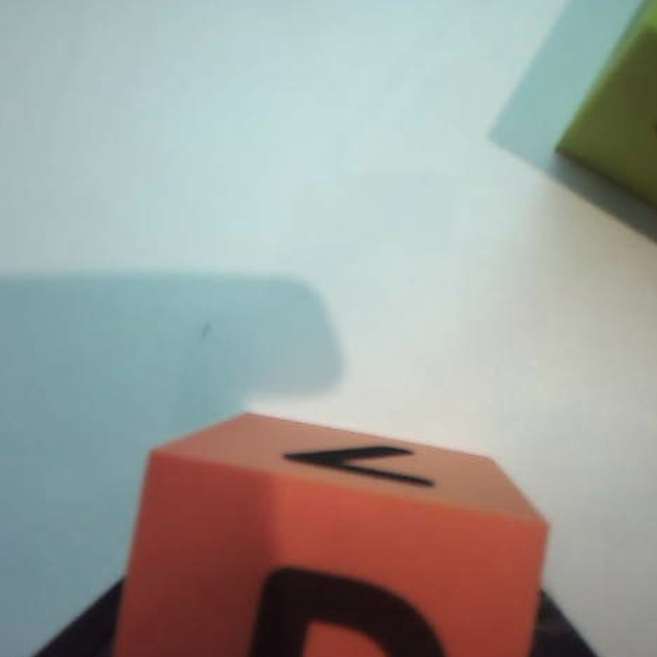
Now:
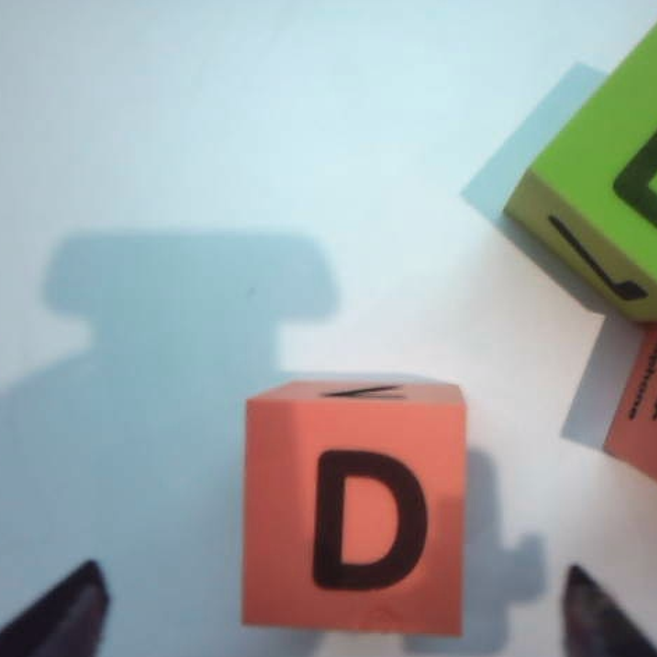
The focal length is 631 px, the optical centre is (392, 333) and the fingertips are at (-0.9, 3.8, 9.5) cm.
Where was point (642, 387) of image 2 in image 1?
out of view
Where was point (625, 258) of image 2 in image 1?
out of view
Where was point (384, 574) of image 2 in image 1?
out of view
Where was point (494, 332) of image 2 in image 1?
[574, 329]
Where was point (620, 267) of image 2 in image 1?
out of view
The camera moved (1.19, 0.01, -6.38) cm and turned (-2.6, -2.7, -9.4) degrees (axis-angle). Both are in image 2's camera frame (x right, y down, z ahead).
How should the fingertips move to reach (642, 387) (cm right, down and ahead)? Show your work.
Match in image 1: out of view, so can't triangulate
Depth ≈ 17.3 cm
Right of the camera = (x - centre x) · depth / focal length = (642 - 392) · 17.3 / 631 = 6.9 cm
Down from the camera = (y - centre y) · depth / focal length = (387 - 333) · 17.3 / 631 = 1.5 cm
From the fingertips = (right, down, depth) - fingertips = (6.9, 1.5, 17.3) - (-0.9, 3.8, 9.5) = (7.8, -2.3, 7.8) cm
Between the fingers? no
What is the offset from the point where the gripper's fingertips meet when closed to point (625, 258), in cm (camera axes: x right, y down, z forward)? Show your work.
Match in image 1: out of view, so can't triangulate
Depth ≈ 14.2 cm
Right of the camera = (x - centre x) · depth / focal length = (625 - 392) · 14.2 / 631 = 5.2 cm
Down from the camera = (y - centre y) · depth / focal length = (258 - 333) · 14.2 / 631 = -1.7 cm
From the fingertips = (right, down, depth) - fingertips = (5.2, -1.7, 14.2) - (-0.9, 3.8, 9.5) = (6.1, -5.5, 4.7) cm
Between the fingers? no
